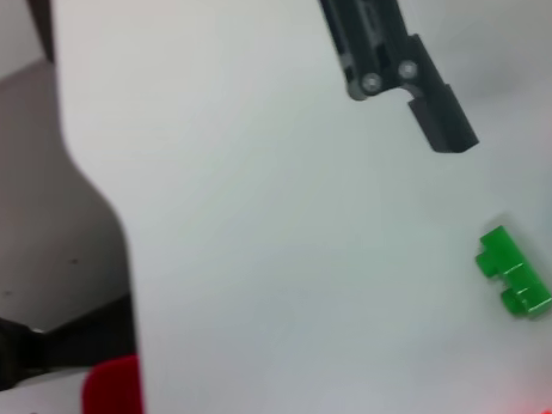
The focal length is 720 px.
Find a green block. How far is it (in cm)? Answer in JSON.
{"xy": [513, 275], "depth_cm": 24.4}
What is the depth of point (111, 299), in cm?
96.7
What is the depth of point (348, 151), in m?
0.281
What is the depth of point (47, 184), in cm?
68.0
